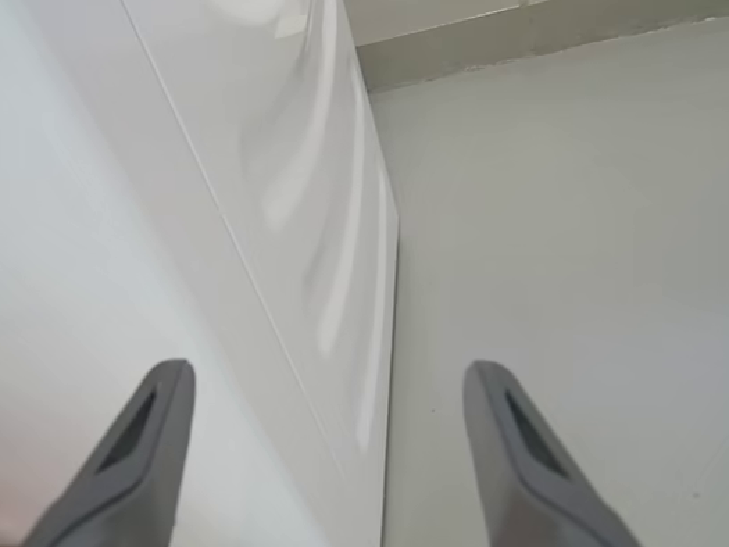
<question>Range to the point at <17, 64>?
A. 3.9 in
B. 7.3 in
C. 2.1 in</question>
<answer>B</answer>
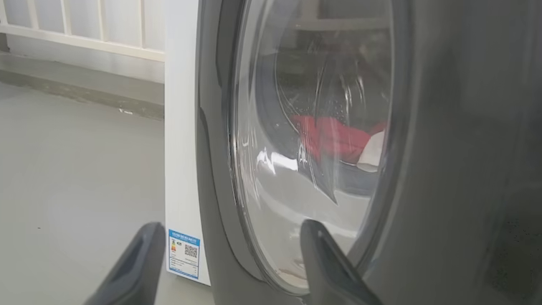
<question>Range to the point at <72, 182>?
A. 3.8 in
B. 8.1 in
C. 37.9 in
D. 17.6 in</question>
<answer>C</answer>
